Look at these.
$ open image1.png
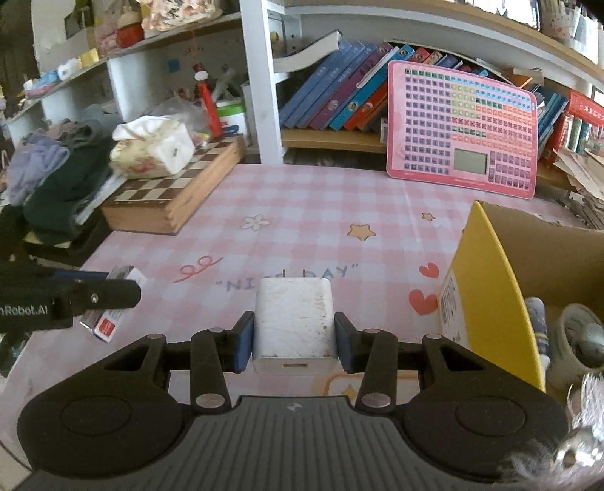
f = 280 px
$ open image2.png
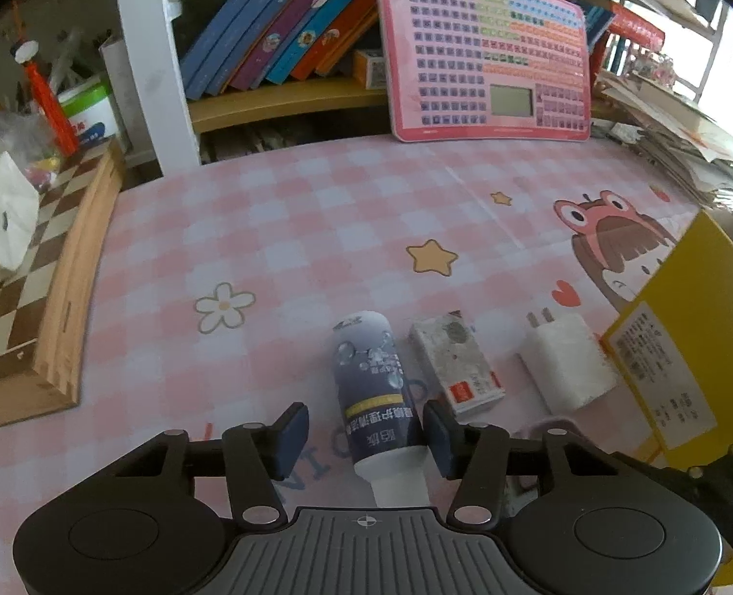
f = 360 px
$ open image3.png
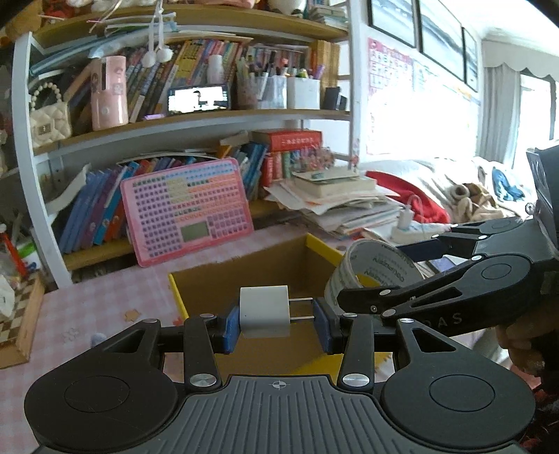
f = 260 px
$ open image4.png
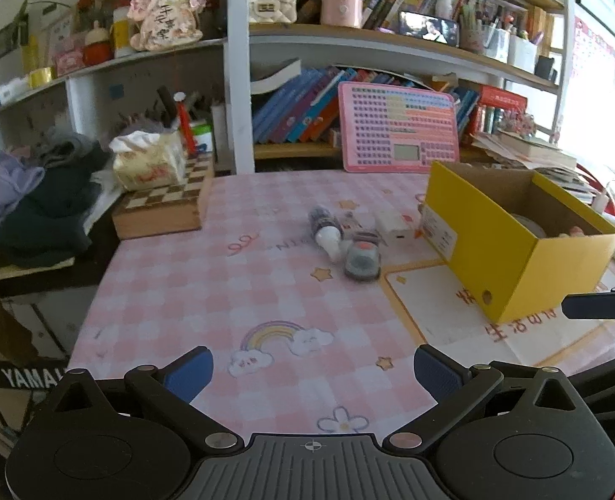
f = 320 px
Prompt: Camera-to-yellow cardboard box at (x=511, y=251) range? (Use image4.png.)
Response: around 27.2 cm

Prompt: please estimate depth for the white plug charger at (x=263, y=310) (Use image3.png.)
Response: around 13.6 cm

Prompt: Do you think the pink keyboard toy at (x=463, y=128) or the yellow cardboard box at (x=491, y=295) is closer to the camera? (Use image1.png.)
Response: the yellow cardboard box

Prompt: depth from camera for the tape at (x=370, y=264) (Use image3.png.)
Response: around 23.8 cm

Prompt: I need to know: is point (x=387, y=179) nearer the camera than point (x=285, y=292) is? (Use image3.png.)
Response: no

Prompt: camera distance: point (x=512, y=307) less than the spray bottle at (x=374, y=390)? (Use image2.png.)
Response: no

